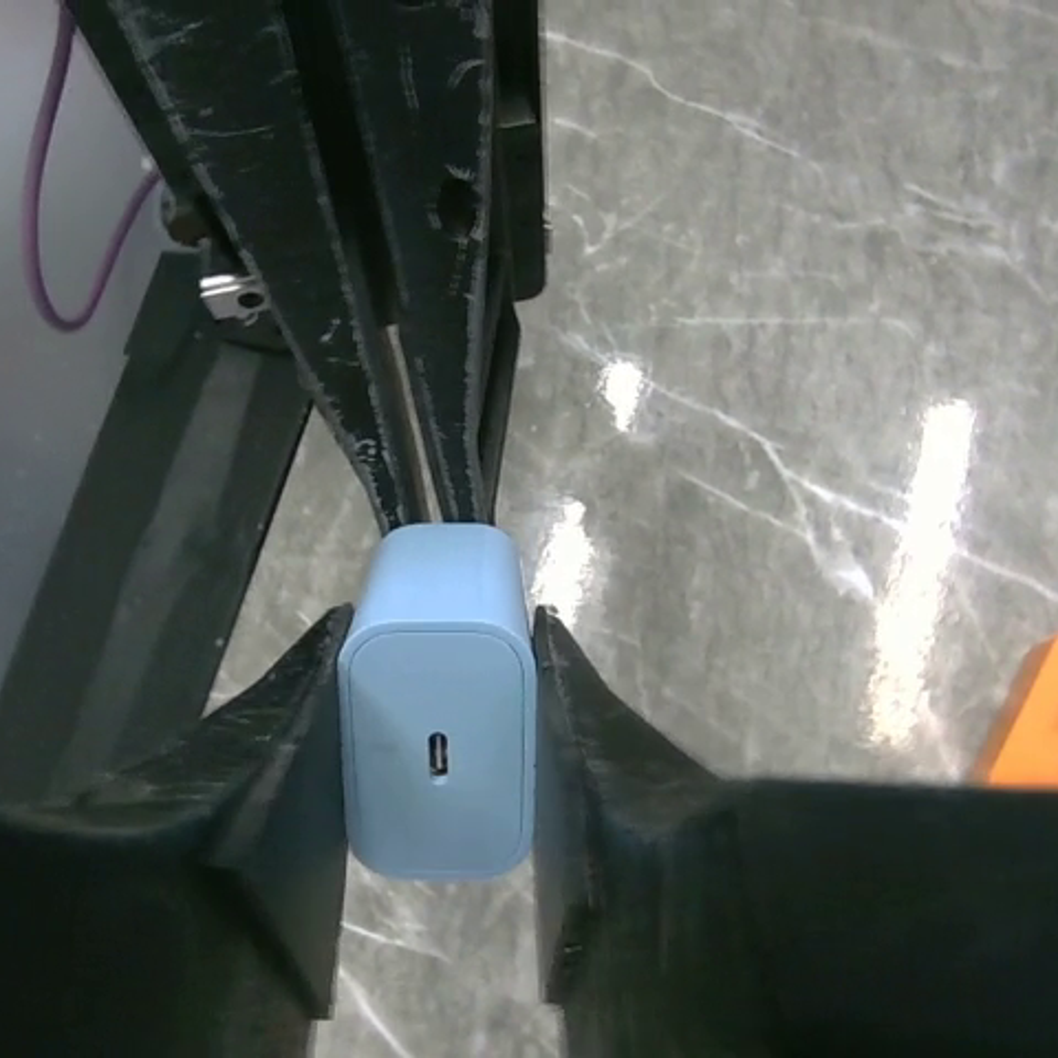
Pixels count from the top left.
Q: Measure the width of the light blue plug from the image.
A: about 0.022 m
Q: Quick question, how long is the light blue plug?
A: about 0.056 m
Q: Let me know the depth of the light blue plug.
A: about 0.117 m
